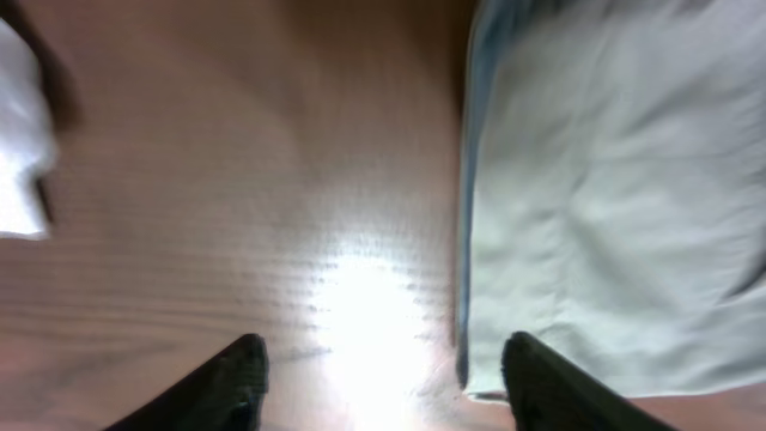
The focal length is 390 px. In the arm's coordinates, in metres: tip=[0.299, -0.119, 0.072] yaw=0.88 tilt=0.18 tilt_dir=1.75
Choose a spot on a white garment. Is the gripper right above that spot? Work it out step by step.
White garment: pixel (28, 150)
Spot straight below the gripper: (362, 234)
Gap right in the picture ≈ -0.111 m
Gap up in the picture ≈ 0.042 m
Picture right, in the arm's axes = (cos(yaw), sin(yaw)) = (cos(0.88), sin(0.88)) = (0.637, 0.771)
Picture up, in the arm's axes = (-sin(yaw), cos(yaw)) = (-0.771, 0.637)
Move = gap right · picture right + gap up · picture up = -0.111 · (0.637, 0.771) + 0.042 · (-0.771, 0.637) = (-0.103, -0.059) m
Target = tip + move = (0.299, -0.119) + (-0.103, -0.059) = (0.196, -0.178) m
Distance to move = √((-0.103)² + (-0.059)²) = 0.119 m
Lined up (within 0.02 m)? 0.119 ≥ 0.02, so no
